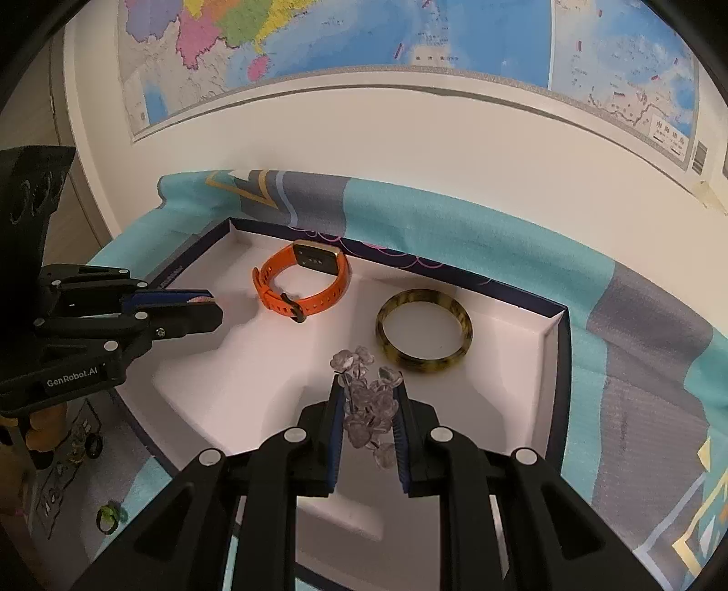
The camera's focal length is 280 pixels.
In the real world, how wide is the orange watch at pixel 312,255? A rough figure will do. -> 7cm.
How far back from the lens is the orange watch at pixel 312,255? A rough figure will do. -> 21cm.
